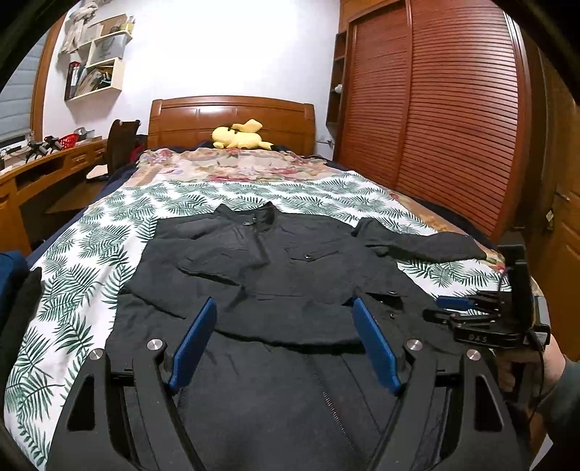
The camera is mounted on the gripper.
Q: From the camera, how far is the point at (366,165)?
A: 130.4 cm
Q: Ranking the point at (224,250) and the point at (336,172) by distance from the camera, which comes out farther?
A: the point at (336,172)
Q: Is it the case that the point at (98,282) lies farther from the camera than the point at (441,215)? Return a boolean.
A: false
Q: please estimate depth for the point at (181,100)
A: 133.8 cm
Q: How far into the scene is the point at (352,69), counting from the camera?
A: 123.6 cm
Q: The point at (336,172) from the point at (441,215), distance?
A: 60.5 cm
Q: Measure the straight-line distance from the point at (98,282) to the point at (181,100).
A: 167.9 cm
